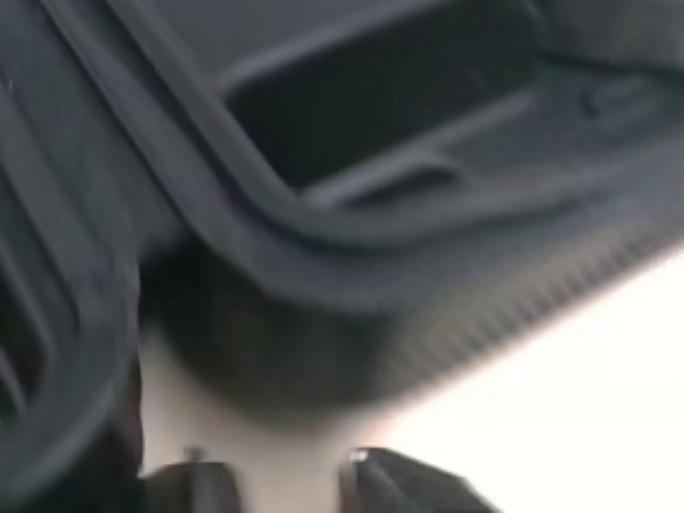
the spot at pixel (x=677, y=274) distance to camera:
0.119 m
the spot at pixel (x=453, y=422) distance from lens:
0.106 m
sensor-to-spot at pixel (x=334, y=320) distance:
0.087 m
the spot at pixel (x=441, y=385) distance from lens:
0.109 m
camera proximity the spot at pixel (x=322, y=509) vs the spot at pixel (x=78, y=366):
the spot at pixel (x=78, y=366)
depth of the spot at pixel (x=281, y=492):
0.098 m
